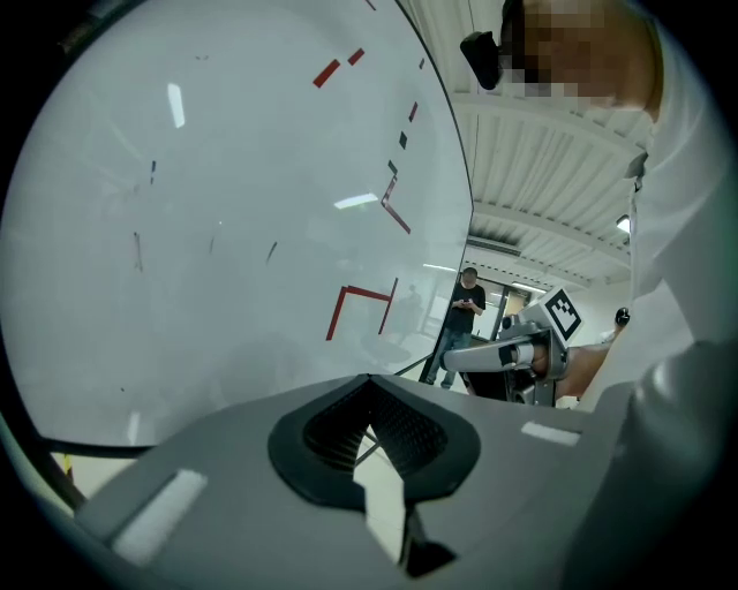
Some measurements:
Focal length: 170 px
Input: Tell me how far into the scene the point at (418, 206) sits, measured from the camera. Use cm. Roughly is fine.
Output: 35
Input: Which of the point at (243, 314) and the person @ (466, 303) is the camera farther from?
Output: person @ (466, 303)
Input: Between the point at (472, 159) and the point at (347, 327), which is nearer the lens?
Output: point at (347, 327)
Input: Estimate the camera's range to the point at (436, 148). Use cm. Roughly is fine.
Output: 36
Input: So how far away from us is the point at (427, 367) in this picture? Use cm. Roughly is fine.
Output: 92
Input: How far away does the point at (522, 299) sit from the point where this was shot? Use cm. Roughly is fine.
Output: 359
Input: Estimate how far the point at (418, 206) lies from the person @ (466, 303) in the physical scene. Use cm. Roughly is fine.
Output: 210
